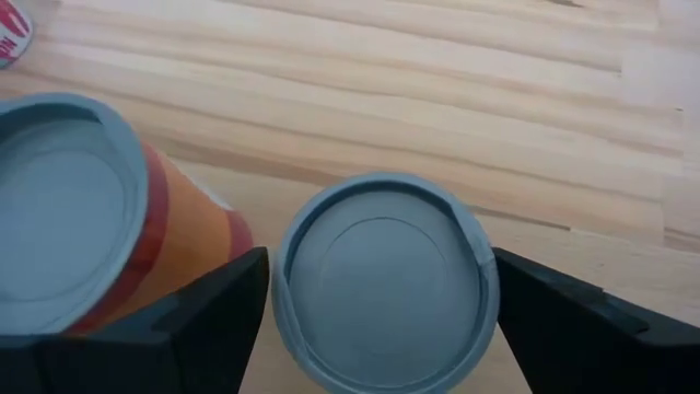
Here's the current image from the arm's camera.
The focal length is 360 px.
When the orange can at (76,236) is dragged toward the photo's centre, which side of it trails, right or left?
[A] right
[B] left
B

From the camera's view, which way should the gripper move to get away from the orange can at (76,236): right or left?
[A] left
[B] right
B

